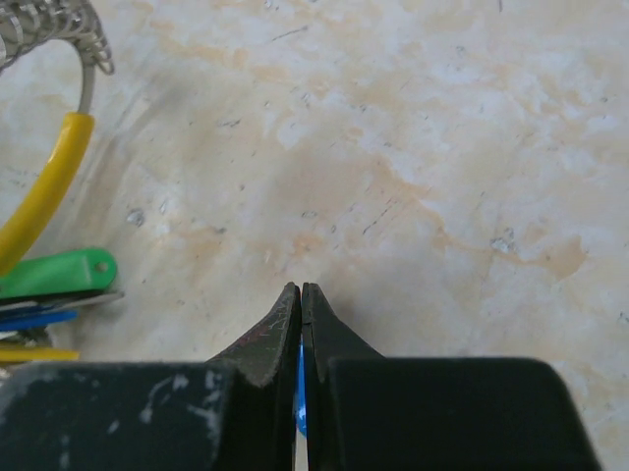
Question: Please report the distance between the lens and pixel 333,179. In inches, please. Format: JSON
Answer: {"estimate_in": 7.1}

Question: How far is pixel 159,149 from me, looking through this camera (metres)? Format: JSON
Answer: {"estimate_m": 0.191}

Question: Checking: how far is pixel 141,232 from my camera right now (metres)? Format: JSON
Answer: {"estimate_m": 0.185}

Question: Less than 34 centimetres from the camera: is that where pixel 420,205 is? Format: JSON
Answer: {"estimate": true}

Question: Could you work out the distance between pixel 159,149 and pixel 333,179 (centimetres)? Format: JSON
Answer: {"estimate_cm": 8.8}

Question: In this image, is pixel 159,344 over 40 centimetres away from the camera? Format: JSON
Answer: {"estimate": false}

